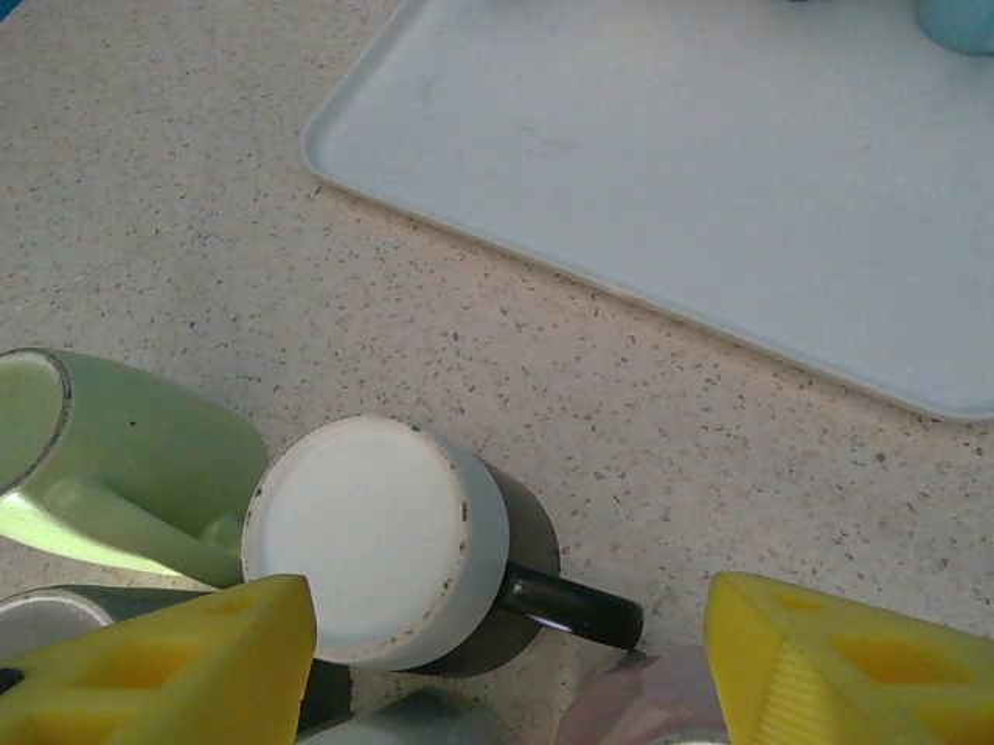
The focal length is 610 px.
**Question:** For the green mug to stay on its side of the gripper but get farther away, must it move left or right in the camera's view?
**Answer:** Left.

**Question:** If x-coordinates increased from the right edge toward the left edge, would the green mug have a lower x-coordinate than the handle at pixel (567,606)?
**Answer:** No.

